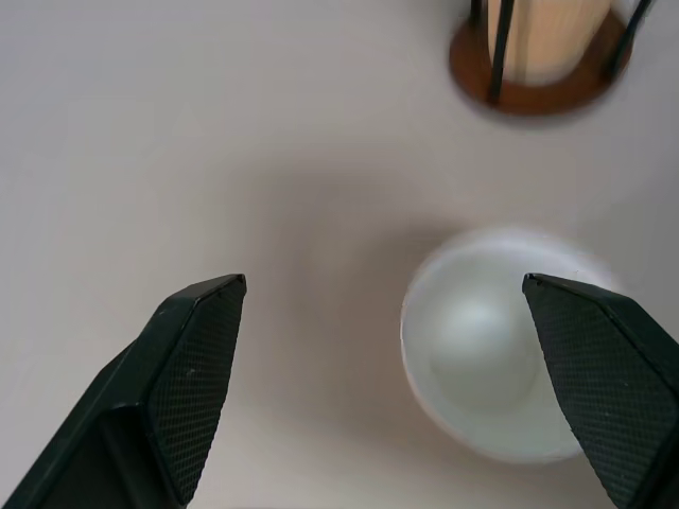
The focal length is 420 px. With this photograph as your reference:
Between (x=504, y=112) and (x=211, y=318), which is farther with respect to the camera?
(x=504, y=112)

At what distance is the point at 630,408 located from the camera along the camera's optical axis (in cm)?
6.7

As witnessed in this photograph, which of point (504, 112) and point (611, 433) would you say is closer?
point (611, 433)

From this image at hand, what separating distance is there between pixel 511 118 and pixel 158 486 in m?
0.267

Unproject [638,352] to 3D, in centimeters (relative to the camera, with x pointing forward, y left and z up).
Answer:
(6.5, -4.7, -1.5)

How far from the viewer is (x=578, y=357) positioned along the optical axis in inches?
3.18

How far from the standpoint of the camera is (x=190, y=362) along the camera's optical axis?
7.0cm

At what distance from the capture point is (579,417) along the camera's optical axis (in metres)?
0.080

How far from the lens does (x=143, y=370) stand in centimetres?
6.2

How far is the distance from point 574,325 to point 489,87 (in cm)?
21.5

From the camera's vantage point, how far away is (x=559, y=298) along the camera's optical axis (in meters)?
0.089

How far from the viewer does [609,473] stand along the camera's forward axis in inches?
2.82

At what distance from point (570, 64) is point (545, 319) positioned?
0.716 ft

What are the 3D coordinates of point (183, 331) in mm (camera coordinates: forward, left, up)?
(69, 26, -12)

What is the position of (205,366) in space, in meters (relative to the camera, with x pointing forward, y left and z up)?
(0.076, 0.024, -0.020)

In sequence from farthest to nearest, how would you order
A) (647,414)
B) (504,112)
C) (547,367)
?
(504,112) → (547,367) → (647,414)

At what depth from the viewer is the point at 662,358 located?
63mm

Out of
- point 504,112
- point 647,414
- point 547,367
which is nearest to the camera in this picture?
point 647,414

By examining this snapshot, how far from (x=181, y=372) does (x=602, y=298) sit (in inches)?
3.00

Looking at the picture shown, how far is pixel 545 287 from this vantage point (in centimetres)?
9.7

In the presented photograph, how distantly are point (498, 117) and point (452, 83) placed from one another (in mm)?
39

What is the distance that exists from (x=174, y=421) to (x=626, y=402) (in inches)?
2.87
